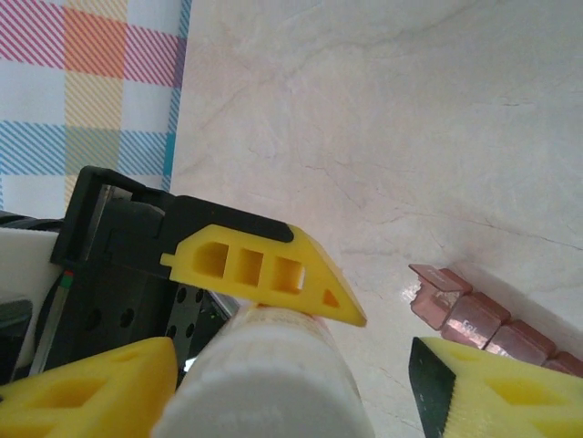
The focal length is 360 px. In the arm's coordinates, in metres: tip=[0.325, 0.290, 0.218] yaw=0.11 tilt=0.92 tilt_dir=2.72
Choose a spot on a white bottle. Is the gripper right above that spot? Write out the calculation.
White bottle: at (265, 388)
Spot straight below the gripper: (354, 331)
Offset right in the picture: about 0.022 m (as if seen from straight overhead; perspective puts the point's pixel left of the landing spot)
Offset up in the picture: about 0.009 m (as if seen from straight overhead; perspective puts the point's pixel below the landing spot)
Picture right, in the arm's axes = (cos(yaw), sin(yaw)) = (cos(0.11), sin(0.11)) = (0.994, 0.110)
Picture up, in the arm's axes = (-sin(yaw), cos(yaw)) = (-0.110, 0.994)
Move = offset right * picture right + offset up * picture up = 0.022 * (0.994, 0.110) + 0.009 * (-0.110, 0.994) = (0.021, 0.011) m
Goal = tip + move = (0.325, 0.290) + (0.021, 0.011) = (0.346, 0.301) m
Distance to move = sqrt(0.021^2 + 0.011^2) = 0.024 m
Lined up (within 0.02 m)? 0.024 >= 0.02, so no
